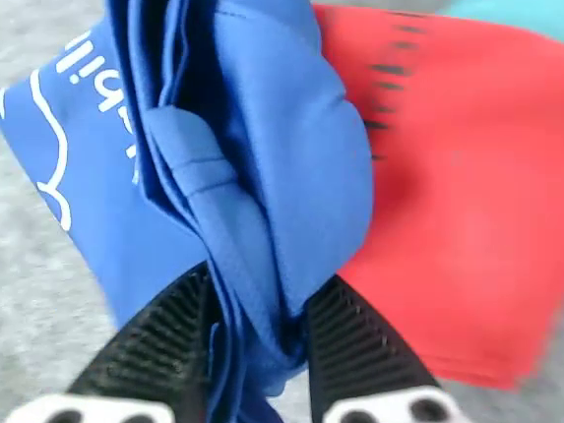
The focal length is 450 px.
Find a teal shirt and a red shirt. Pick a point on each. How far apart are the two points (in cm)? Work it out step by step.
Teal shirt: pixel (530, 1), depth: about 19.3 cm
Red shirt: pixel (451, 195), depth: about 17.9 cm
Gap across the image: about 9.3 cm
Depth gap = 19.3 - 17.9 = 1.4 cm
Straight-line distance = sqrt(gap across the image^2 + depth gap^2) = sqrt(9.3^2 + 1.4^2) = 9.4 cm
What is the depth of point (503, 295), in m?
0.19
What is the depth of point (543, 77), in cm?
16.1
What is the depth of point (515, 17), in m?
0.19
